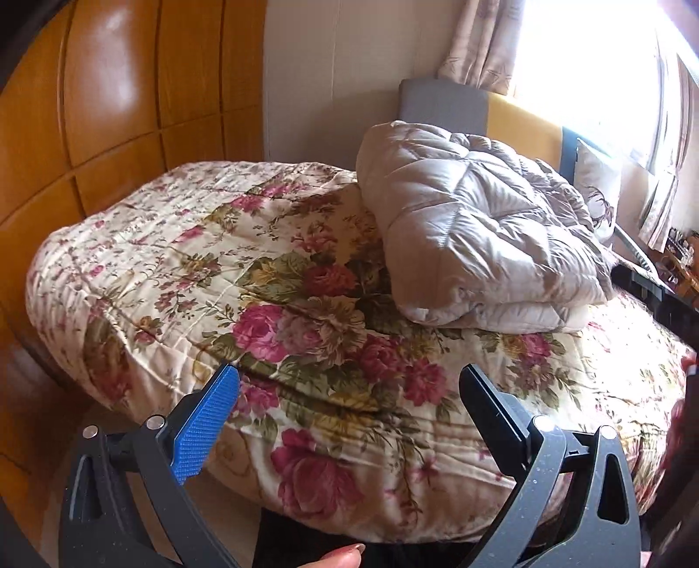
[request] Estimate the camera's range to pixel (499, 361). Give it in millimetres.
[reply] 207 millimeters
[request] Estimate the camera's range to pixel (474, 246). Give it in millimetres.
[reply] 181 millimeters
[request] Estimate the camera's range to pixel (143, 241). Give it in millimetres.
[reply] 335 millimeters
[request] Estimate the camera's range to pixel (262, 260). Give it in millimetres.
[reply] 307 millimeters
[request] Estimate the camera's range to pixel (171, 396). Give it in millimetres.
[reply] 163 millimeters
